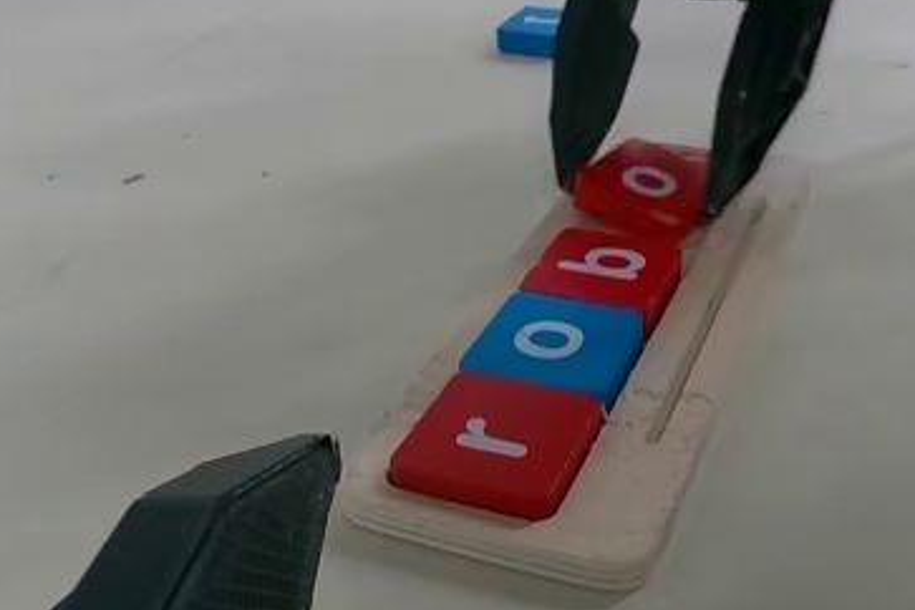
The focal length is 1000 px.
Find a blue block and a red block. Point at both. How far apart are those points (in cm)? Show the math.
Blue block: at (545, 341), depth ~ 21.6 cm
Red block: at (500, 447), depth ~ 18.9 cm
Difference in the image plane ~ 2.3 cm
Depth difference = 21.6 - 18.9 = 2.7 cm
Straight-line distance = sqrt(difference in the image plane**2 + depth difference**2) = sqrt(2.3**2 + 2.7**2) = 3.5 cm
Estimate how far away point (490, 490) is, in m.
0.18
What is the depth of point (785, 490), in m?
0.20
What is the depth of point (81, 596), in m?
0.07
